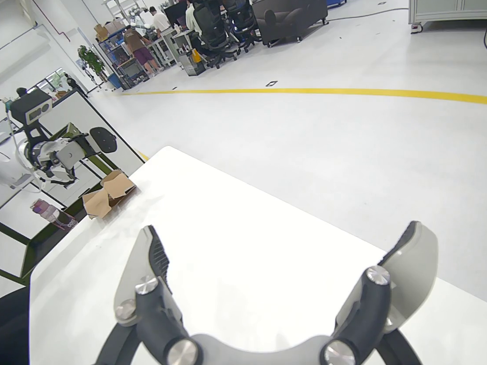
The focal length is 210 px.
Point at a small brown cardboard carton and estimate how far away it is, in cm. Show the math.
Pixel: (117, 185)
Edge pixels: (87, 212), (126, 176)
Span in pixels = sqrt((126 - 87)**2 + (212 - 176)**2) = 53 px
Physical span ~ 14.8 cm
Distance = focal length * physical span / span in pixels = 210 * 14.8 / 53 = 58.6 cm
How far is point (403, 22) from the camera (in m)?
2.19
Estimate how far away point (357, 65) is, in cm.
186.9
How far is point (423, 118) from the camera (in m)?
1.24
